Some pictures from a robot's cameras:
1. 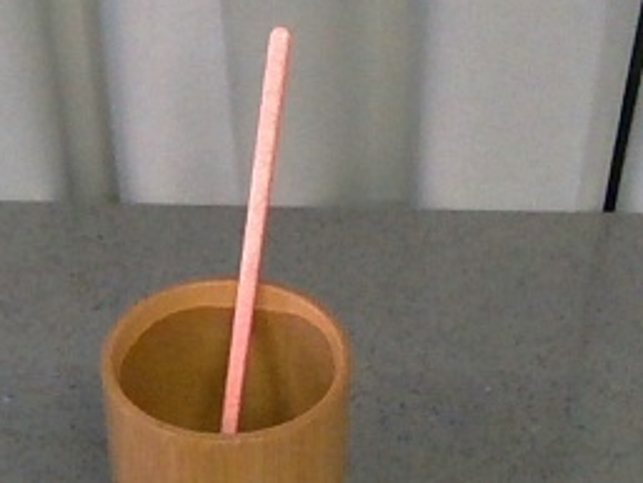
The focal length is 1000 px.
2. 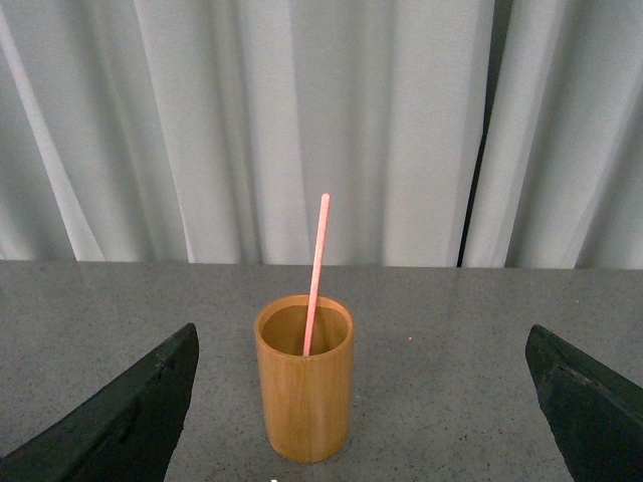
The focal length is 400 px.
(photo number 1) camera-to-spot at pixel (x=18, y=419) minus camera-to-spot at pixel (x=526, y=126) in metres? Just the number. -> -0.131
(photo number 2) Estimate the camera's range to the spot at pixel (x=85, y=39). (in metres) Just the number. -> 0.516
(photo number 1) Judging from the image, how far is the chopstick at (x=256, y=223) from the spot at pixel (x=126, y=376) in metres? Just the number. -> 0.068
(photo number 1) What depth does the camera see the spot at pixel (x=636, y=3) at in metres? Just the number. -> 0.584
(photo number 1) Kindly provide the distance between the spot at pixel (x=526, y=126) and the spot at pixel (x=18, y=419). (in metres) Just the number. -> 0.343
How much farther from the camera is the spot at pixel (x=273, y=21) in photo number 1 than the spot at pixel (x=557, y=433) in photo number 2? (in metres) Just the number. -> 0.489
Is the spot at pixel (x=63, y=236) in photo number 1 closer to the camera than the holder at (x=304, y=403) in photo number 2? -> Nope
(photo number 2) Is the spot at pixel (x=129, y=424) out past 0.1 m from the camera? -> Nope
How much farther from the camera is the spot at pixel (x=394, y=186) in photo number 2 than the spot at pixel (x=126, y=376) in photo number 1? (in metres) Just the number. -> 0.248
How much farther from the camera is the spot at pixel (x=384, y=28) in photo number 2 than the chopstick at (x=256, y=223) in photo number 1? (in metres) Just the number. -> 0.147
